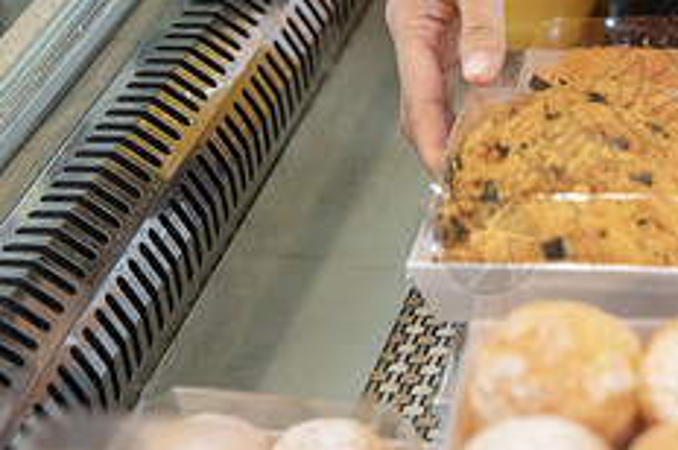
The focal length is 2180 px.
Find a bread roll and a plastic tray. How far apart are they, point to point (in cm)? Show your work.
Bread roll: pixel (559, 369), depth ≈ 89.0 cm
Plastic tray: pixel (588, 276), depth ≈ 97.9 cm
Difference across the image ≈ 3.4 cm
Depth difference = 97.9 - 89.0 = 8.9 cm
Distance = √(difference across the image² + depth difference²) = √(3.4² + 8.9²) = 9.5 cm
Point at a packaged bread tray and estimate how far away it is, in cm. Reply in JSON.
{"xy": [585, 194], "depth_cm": 101.9}
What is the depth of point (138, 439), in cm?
88.3
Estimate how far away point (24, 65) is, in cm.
116.8
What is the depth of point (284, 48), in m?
1.32
